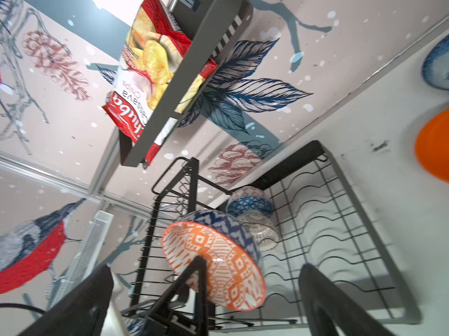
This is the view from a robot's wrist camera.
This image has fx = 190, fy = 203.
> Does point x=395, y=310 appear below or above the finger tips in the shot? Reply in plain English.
Point x=395, y=310 appears below the finger tips in the shot.
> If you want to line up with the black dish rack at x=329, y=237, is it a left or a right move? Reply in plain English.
For alignment with the black dish rack at x=329, y=237, the direction of travel is right.
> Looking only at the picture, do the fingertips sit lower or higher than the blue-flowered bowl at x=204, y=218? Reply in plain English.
In the picture, the fingertips appear lower than the blue-flowered bowl at x=204, y=218.
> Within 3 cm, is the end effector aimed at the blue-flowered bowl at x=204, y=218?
No.
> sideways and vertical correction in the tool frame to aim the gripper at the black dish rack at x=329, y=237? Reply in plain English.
Aligning the claw with the black dish rack at x=329, y=237 in the gripper frame takes 223 mm right and 174 mm down.
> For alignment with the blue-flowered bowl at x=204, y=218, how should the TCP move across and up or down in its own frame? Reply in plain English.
To center the blue-flowered bowl at x=204, y=218 on the tool axis, the gripper moves 3 mm left and 54 mm down.
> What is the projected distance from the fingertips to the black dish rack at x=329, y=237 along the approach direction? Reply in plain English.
The forward distance from the fingertips along the approach axis to the black dish rack at x=329, y=237 is 192 mm.
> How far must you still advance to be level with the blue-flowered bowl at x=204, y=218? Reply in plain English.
The along-axis distance from the fingertips to the blue-flowered bowl at x=204, y=218 works out to 100 mm.
